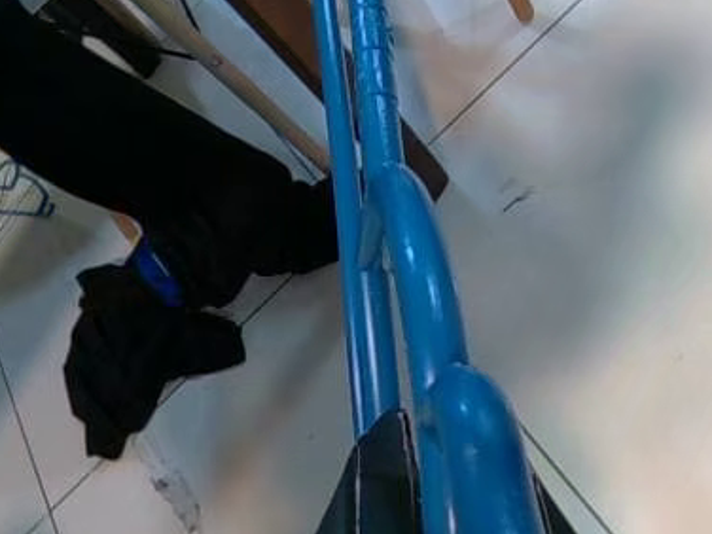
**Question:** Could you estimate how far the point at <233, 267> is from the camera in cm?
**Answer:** 99.4

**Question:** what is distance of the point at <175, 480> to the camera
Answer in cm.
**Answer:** 95.9

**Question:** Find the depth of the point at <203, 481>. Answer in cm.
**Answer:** 93.8

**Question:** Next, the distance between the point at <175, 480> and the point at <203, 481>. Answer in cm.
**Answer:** 4.6

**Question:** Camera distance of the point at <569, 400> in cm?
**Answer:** 76.4

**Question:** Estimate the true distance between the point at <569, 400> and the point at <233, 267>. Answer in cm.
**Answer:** 46.1

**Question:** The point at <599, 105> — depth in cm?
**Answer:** 86.9

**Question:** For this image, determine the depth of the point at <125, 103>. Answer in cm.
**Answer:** 85.3

